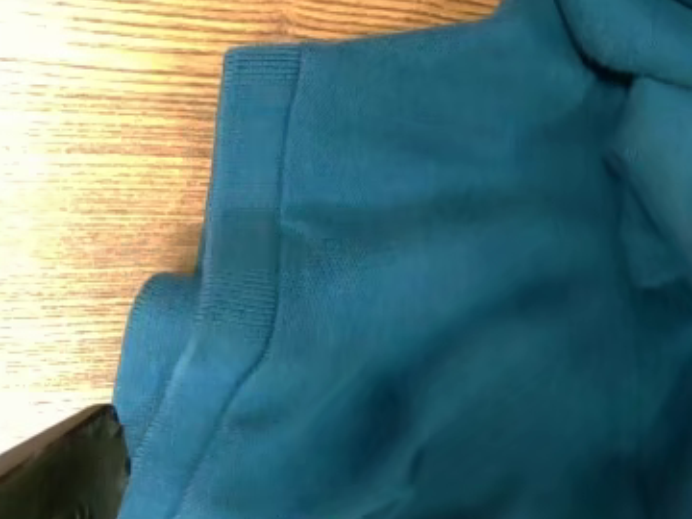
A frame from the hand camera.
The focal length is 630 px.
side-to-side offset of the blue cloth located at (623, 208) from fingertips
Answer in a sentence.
To be in line with the blue cloth located at (623, 208), the fingertips should slide 0.065 m right.
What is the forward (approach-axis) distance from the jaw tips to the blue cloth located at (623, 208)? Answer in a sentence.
For the fingertips to be even with the blue cloth located at (623, 208), the arm must advance 0.116 m.
